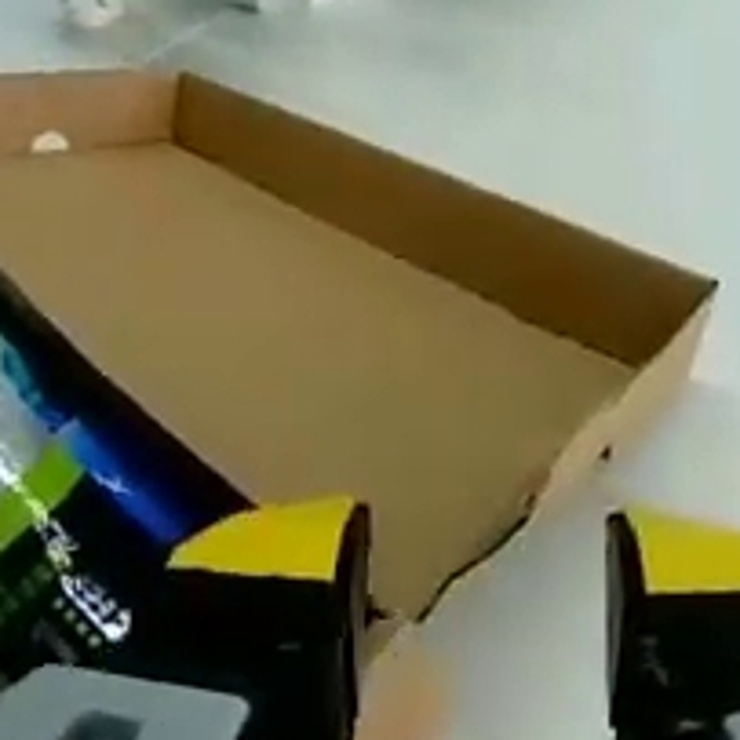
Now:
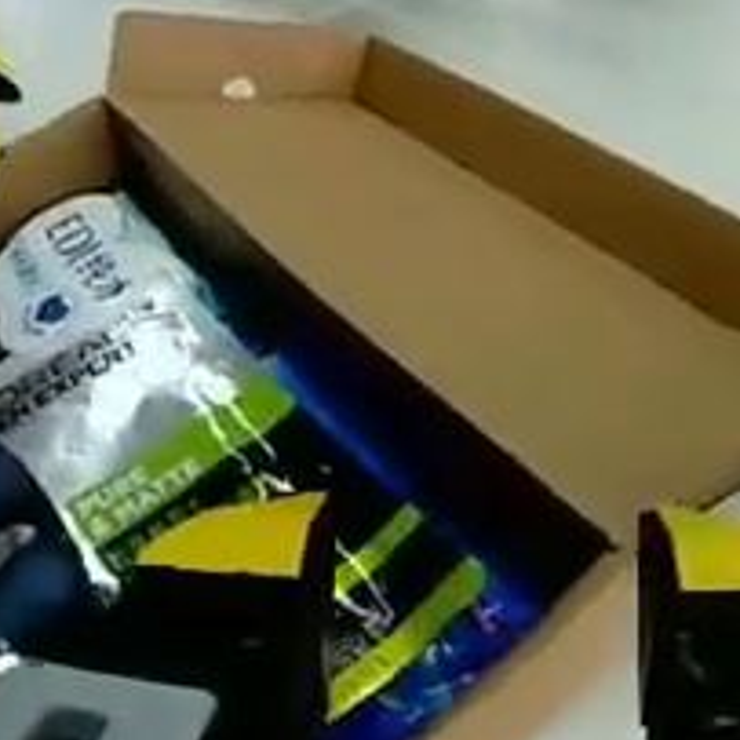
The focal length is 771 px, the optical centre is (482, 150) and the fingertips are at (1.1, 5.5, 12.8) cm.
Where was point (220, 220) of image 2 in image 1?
[11, 288]
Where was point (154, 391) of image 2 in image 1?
out of view
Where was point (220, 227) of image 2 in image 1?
[13, 295]
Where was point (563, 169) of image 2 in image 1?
[376, 190]
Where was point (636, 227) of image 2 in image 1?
[454, 242]
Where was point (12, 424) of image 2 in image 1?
out of view
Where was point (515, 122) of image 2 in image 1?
[327, 146]
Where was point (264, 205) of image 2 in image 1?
[56, 265]
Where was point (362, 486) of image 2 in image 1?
[153, 550]
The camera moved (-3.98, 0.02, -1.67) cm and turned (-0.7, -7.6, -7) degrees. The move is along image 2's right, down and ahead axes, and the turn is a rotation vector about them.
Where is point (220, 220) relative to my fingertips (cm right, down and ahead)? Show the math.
Match in image 1: (11, 288)
Lens distortion: too large to triangulate
Estimated depth ~ 25.3 cm
Right of the camera ~ -9.0 cm
Down from the camera ~ 2.4 cm
From the fingertips = (right, down, depth) - fingertips = (-9.0, 2.4, 25.3) - (1.1, 5.5, 12.8) = (-10.1, -3.1, 12.5) cm
Is that point where the fingertips would close? no
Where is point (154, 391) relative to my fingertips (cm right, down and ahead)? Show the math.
Match in image 1: out of view, so can't triangulate
Estimated depth ~ 20.9 cm
Right of the camera ~ -9.9 cm
Down from the camera ~ 7.3 cm
From the fingertips = (right, down, depth) - fingertips = (-9.9, 7.3, 20.9) - (1.1, 5.5, 12.8) = (-11.0, 1.8, 8.1) cm
Is that point where the fingertips would close? no
